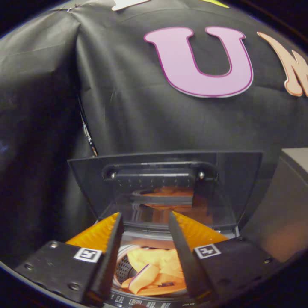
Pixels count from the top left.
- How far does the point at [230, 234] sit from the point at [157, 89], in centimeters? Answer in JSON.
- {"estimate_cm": 49.0}
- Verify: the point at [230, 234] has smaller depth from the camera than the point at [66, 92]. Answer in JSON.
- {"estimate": true}
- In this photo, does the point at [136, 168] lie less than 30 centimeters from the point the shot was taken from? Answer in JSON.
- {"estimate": true}
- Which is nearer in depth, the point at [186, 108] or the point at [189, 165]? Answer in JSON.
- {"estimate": "point at [189, 165]"}
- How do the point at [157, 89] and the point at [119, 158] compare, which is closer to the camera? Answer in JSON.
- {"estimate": "point at [119, 158]"}
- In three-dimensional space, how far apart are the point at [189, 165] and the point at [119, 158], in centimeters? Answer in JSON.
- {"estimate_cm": 11.1}
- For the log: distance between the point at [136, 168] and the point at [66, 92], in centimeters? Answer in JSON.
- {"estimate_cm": 31.6}
